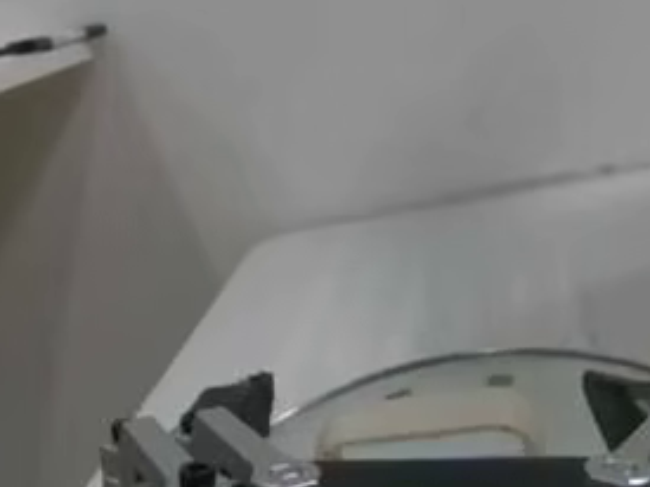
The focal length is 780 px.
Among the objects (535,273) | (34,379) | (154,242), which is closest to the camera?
(535,273)

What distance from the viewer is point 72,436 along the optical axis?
2.942ft

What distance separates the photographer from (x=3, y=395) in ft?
2.939

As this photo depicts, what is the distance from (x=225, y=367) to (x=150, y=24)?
343 mm

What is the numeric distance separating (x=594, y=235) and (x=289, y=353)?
0.770 ft

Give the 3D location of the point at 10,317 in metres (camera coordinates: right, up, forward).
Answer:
(-0.331, -0.078, 0.855)

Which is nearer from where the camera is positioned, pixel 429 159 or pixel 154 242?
pixel 429 159

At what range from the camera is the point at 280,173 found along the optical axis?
28.67 inches

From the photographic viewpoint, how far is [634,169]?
65.1 cm

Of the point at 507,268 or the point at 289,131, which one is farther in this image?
the point at 289,131

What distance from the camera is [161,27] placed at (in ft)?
2.300

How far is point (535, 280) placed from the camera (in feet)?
1.686

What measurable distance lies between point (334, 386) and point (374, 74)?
31.6 centimetres

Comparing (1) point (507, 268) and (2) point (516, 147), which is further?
(2) point (516, 147)

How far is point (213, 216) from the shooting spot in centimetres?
75.9

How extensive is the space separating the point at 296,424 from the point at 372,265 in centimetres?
20.6

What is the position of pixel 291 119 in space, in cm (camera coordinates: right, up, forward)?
(-2.9, 11.2, 70.6)

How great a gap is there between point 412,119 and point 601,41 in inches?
6.76

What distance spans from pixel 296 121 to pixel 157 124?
0.134 metres

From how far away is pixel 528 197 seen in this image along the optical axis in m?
0.661

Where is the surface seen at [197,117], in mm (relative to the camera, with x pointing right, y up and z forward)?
(-116, 117, 725)

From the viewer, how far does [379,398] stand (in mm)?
432

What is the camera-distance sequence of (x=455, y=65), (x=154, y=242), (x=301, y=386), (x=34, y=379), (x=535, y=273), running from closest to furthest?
(x=301, y=386) → (x=535, y=273) → (x=455, y=65) → (x=154, y=242) → (x=34, y=379)
